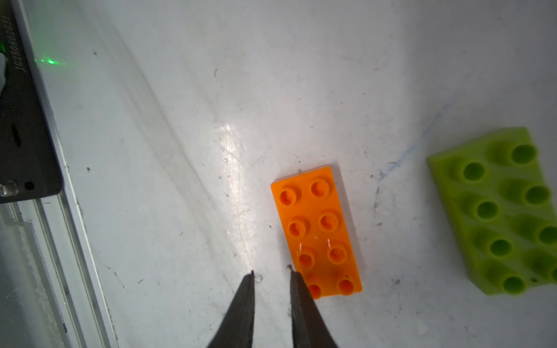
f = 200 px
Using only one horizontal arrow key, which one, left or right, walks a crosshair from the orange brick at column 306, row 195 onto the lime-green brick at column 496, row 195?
right
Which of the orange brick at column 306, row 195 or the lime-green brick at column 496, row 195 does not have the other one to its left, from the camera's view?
the orange brick
